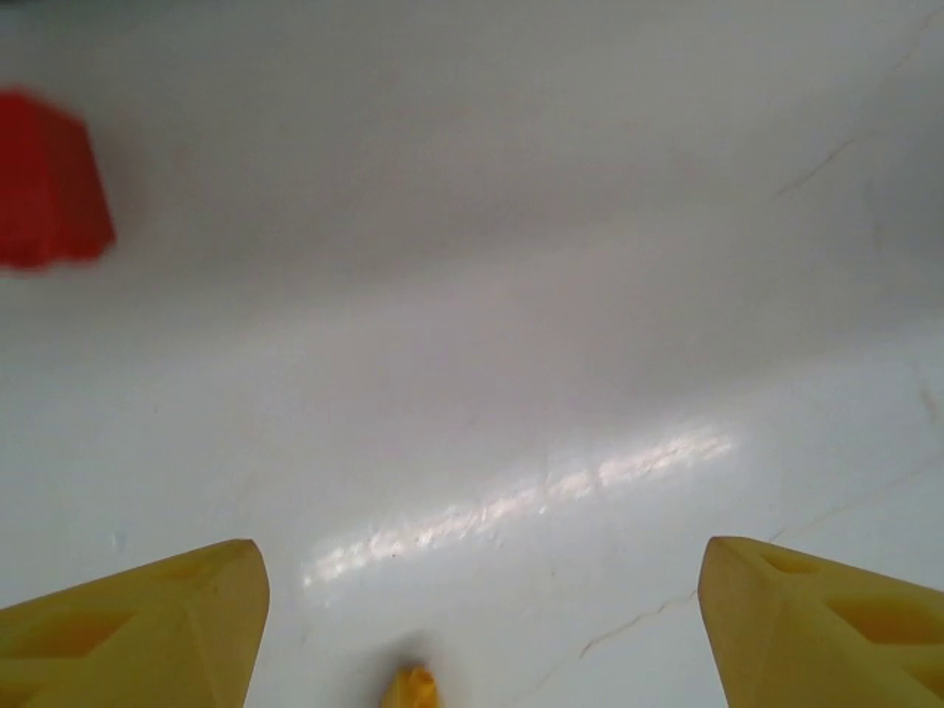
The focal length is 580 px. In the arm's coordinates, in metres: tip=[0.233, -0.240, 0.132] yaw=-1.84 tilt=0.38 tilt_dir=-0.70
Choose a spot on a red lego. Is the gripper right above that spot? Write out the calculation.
Red lego: at (52, 180)
Where the gripper would land: (426, 419)
Gap right in the picture ≈ -0.102 m
Gap up in the picture ≈ 0.076 m
Picture right, in the arm's axes = (cos(yaw), sin(yaw)) = (cos(-1.84), sin(-1.84)) = (-0.266, -0.964)
Picture up, in the arm's axes = (-sin(yaw), cos(yaw)) = (0.964, -0.266)
Move = gap right × picture right + gap up × picture up = -0.102 × (-0.266, -0.964) + 0.076 × (0.964, -0.266) = (0.100, 0.078) m
Target = tip + move = (0.233, -0.240) + (0.100, 0.078) = (0.333, -0.162) m
Length of the move = √(0.100² + 0.078²) = 0.127 m
Lined up (within 0.02 m)? 0.127 ≥ 0.02, so no
